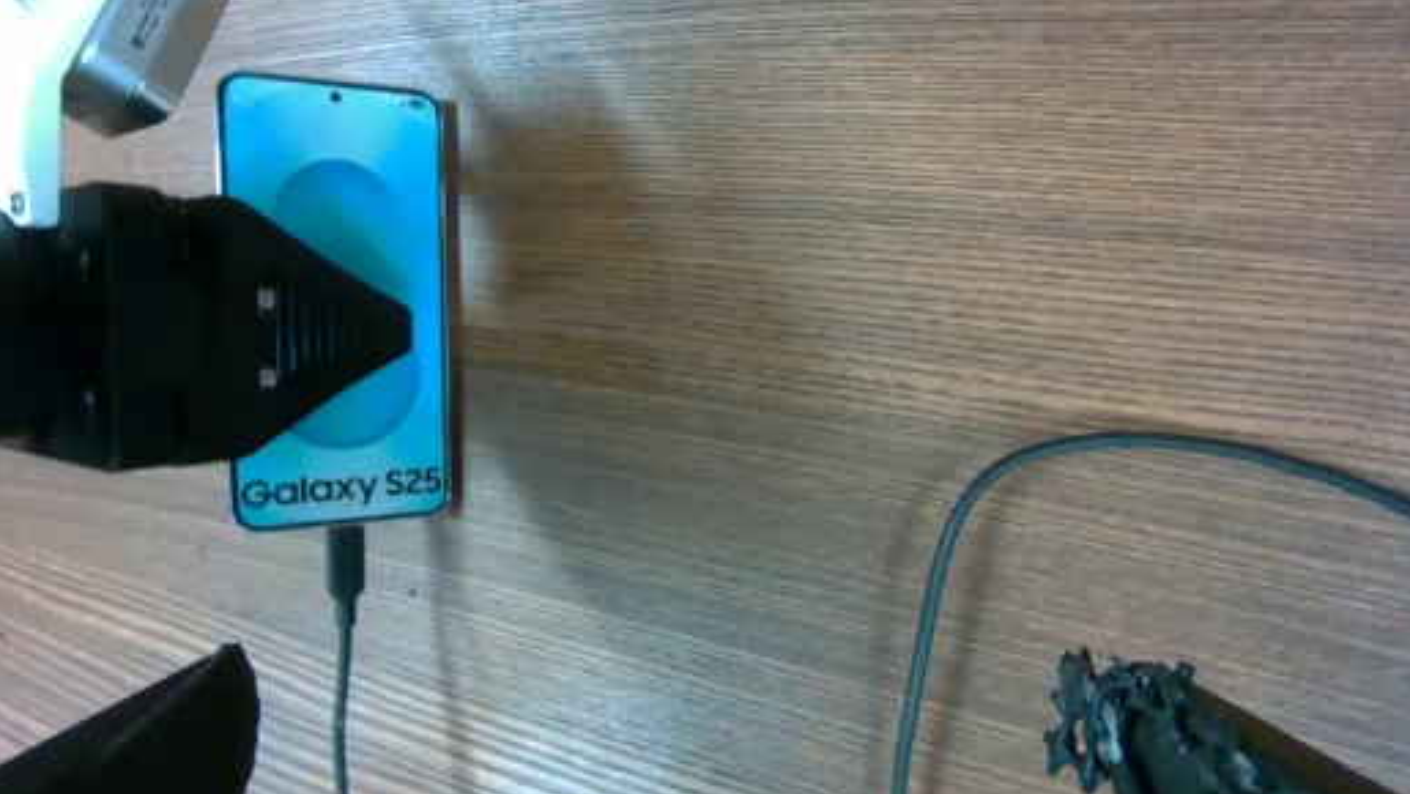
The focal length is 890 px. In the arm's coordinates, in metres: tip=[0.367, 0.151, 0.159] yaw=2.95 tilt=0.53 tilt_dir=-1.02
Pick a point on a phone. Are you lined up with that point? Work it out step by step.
Phone: pixel (329, 146)
Going straight down, the gripper lands at: (905, 475)
Offset right in the picture ~ -0.163 m
Offset up in the picture ~ 0.095 m
Picture right, in the arm's axes = (cos(yaw), sin(yaw)) = (cos(2.95), sin(2.95)) = (-0.982, 0.190)
Picture up, in the arm's axes = (-sin(yaw), cos(yaw)) = (-0.190, -0.982)
Move = offset right * picture right + offset up * picture up = -0.163 * (-0.982, 0.190) + 0.095 * (-0.190, -0.982) = (0.142, -0.124) m
New position = tip + move = (0.367, 0.151) + (0.142, -0.124) = (0.509, 0.027) m
Length of the move = sqrt(0.142**2 + (-0.124)**2) = 0.189 m
Lined up (within 0.02 m)? 0.189 >= 0.02, so no
